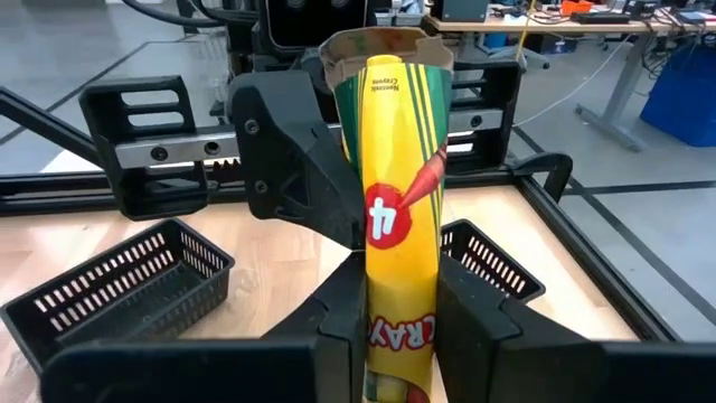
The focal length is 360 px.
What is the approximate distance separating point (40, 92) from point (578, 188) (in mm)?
3905

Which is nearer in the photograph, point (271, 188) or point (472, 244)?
point (271, 188)

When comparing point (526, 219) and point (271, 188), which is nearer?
point (271, 188)

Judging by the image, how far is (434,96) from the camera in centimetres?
8.7

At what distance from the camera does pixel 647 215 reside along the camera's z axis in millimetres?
1896

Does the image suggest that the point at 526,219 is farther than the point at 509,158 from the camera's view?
No

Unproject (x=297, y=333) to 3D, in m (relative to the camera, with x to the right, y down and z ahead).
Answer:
(-0.011, 0.021, 0.060)

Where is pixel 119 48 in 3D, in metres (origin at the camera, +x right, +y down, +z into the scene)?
(-2.543, -1.639, 3.797)

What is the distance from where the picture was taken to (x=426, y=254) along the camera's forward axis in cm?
8.8

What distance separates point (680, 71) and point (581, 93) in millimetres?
770

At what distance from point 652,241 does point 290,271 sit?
2.000 metres

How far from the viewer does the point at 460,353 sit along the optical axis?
74mm

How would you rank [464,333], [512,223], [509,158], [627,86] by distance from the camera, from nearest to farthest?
[464,333]
[512,223]
[509,158]
[627,86]

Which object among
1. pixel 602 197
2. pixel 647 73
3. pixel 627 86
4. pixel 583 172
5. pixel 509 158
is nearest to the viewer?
pixel 509 158

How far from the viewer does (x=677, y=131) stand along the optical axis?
8.492 feet

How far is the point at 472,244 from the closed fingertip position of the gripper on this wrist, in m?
0.298

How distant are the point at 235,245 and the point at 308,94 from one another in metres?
0.341

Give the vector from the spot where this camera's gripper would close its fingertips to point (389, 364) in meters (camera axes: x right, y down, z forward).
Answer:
(-0.003, 0.020, -0.021)

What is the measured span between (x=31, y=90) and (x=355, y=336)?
12.783ft

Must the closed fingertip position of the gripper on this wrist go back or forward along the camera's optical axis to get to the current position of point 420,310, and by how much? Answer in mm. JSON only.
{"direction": "back", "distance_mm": 22}

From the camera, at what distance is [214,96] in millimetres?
2770

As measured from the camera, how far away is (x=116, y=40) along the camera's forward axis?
4.038 meters

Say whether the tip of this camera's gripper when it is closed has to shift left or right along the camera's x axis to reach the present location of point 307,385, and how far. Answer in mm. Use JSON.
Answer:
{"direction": "left", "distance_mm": 16}

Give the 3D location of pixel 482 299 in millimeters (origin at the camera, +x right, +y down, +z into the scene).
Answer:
(25, 19, 74)

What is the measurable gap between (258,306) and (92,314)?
155 millimetres

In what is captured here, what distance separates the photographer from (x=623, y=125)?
2.758 metres

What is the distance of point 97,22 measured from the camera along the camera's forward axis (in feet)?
15.302
